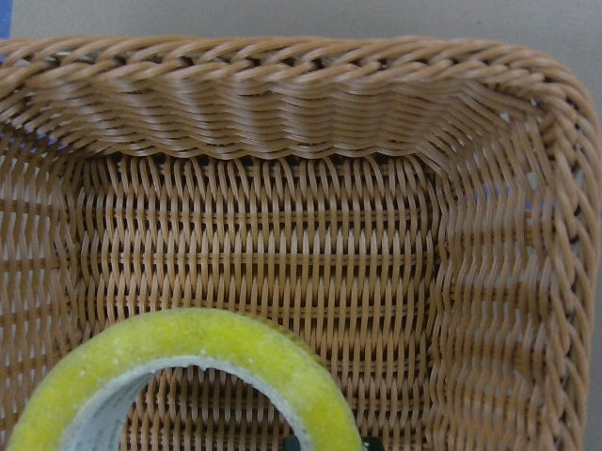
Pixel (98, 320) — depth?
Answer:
0.212 meters
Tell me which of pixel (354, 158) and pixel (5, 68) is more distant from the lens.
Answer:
Pixel (354, 158)
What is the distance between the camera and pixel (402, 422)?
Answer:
0.206 meters
